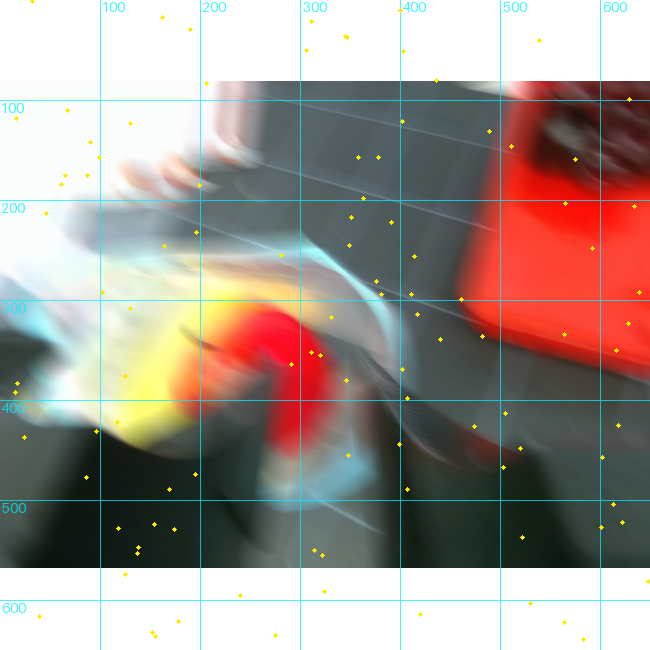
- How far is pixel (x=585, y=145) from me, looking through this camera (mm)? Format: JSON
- {"value_mm": 389}
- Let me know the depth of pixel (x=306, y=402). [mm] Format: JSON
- {"value_mm": 188}
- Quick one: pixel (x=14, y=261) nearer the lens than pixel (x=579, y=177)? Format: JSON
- {"value": false}
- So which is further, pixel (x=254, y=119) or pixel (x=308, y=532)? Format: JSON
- {"value": "pixel (x=254, y=119)"}
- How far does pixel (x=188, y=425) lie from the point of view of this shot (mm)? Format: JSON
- {"value_mm": 83}
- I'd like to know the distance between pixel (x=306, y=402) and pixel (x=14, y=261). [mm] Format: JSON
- {"value_mm": 505}
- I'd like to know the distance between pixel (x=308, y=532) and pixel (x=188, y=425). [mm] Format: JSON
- {"value_mm": 313}
